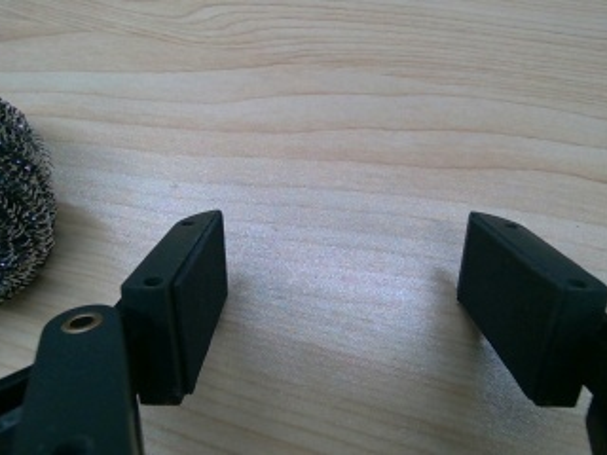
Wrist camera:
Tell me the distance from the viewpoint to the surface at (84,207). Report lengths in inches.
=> approximately 4.9 inches
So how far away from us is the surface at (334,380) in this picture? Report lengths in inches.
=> approximately 4.0 inches
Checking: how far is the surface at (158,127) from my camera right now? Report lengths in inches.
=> approximately 5.4 inches
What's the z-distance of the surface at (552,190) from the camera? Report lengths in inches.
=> approximately 4.9 inches
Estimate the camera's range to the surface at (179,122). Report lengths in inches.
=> approximately 5.5 inches
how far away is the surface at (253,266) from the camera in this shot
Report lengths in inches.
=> approximately 4.5 inches
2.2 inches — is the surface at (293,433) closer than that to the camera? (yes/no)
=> no
